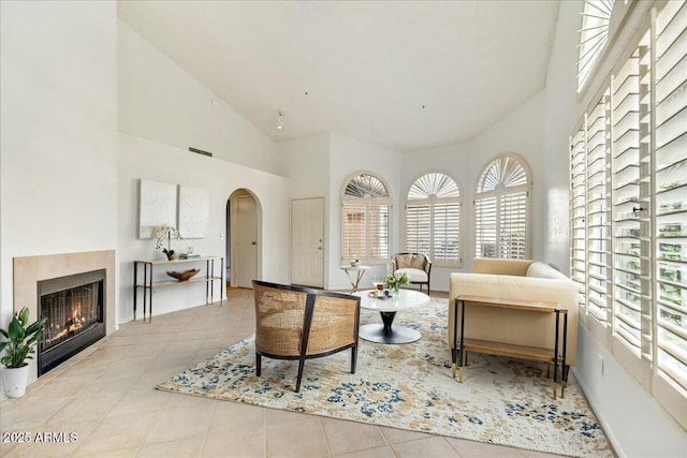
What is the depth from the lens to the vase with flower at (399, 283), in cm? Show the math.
Opposite edges: (385, 282), (410, 282)
True size across the line of sight ~ 28.0 cm
Size in the image = 410 - 385 = 25 px
Focal length ~ 320 px
Distance from the camera = focal length * true size / size in the image = 320 * 28.0 / 25 = 358.4 cm
